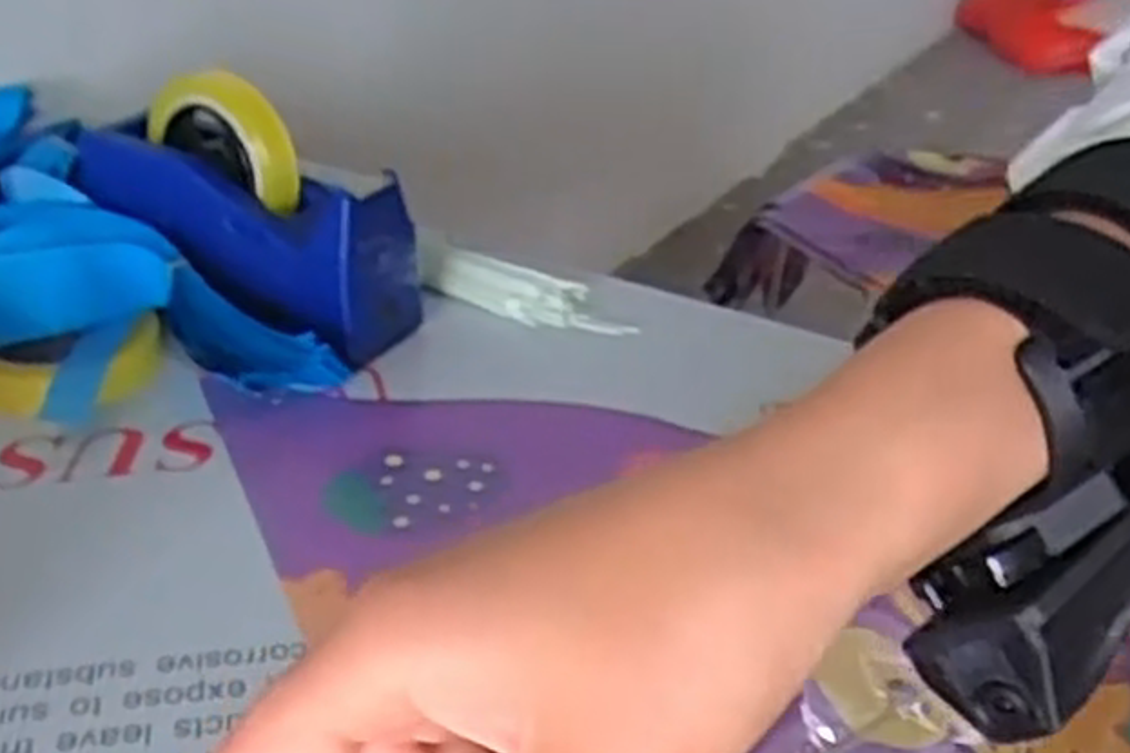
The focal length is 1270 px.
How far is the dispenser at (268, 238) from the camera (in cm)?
72.6
